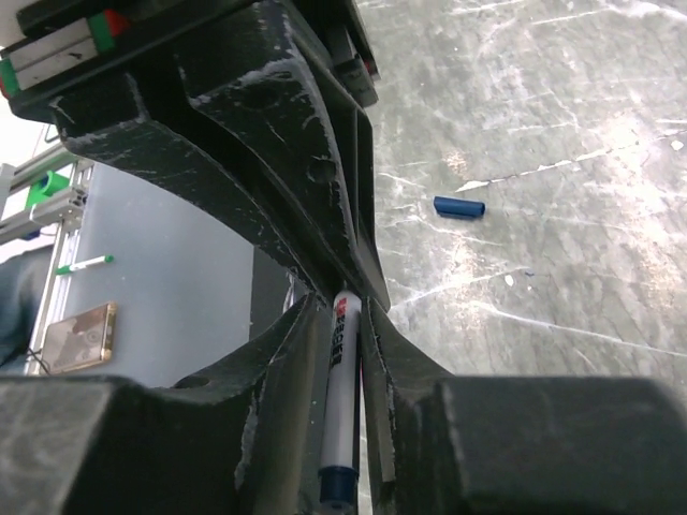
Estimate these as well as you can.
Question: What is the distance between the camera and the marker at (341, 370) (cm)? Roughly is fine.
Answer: around 12 centimeters

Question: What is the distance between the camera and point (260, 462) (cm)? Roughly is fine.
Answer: around 7 centimeters

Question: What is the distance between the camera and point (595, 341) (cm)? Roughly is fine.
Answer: around 27 centimeters

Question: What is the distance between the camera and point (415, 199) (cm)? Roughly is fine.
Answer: around 38 centimeters

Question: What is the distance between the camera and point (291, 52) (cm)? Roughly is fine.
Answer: around 7 centimeters

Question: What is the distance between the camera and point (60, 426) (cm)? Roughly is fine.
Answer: around 3 centimeters

